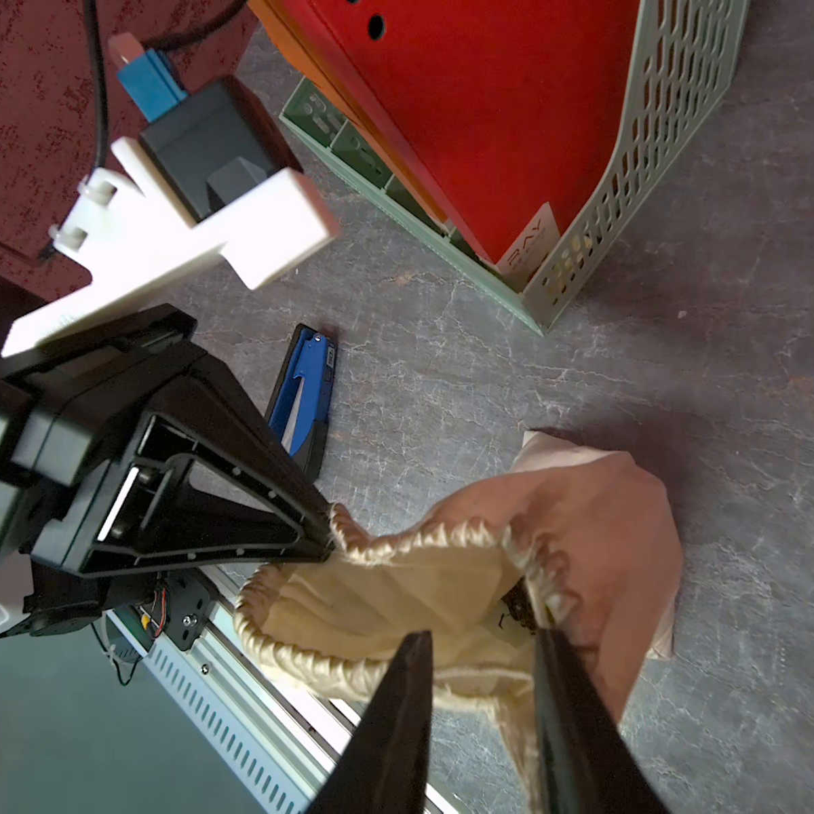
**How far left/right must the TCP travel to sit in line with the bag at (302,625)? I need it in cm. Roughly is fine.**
left 6

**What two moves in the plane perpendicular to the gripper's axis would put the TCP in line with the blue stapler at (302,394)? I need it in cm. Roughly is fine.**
left 18 and down 12

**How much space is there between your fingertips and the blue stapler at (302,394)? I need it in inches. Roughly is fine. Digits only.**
16

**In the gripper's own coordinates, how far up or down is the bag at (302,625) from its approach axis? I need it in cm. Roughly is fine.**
down 5

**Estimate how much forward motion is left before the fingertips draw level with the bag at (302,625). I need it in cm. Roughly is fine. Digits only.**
5

